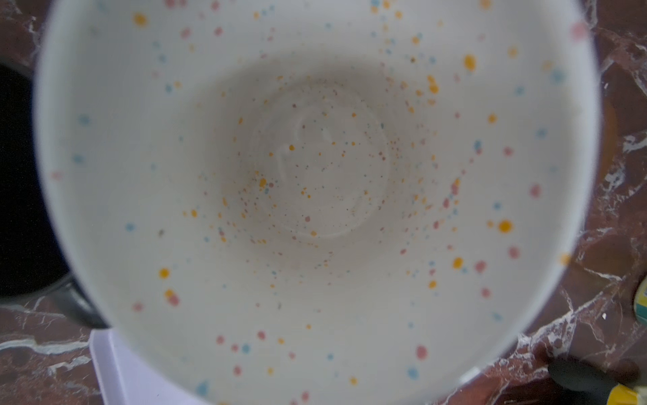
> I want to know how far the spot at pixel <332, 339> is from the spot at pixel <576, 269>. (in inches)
My estimate is 14.1 inches.
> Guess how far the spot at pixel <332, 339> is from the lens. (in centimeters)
I'd estimate 5.8 centimeters.
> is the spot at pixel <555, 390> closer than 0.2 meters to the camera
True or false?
false
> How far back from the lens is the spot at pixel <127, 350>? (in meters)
Somewhere near 0.209 meters.
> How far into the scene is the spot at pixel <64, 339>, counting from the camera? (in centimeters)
Estimated at 20.5 centimeters.
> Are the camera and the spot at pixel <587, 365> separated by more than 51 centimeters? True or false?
false
